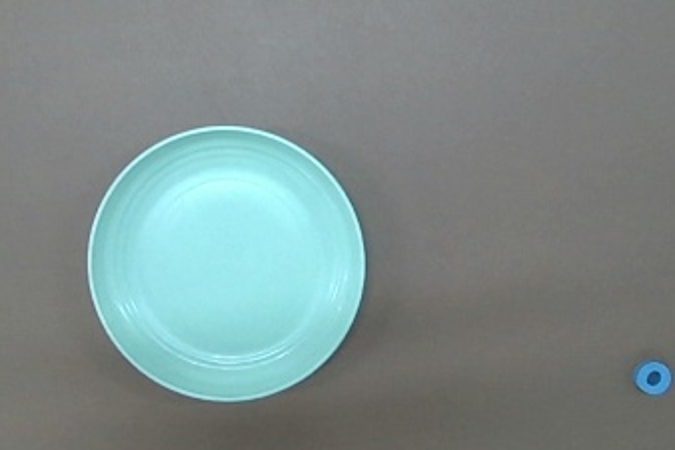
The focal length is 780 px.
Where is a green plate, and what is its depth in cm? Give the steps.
Position in the image: (228, 239)
Opposite edges: (88, 264), (364, 264)
Apparent size = 364 - 88 = 276 px
Physical size ≈ 19.7 cm
Depth = focal length · physical size / apparent size = 780 · 19.7 / 276 = 55.7 cm
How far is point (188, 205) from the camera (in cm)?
56.8
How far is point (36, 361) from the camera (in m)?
0.59
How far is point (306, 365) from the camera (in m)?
0.56
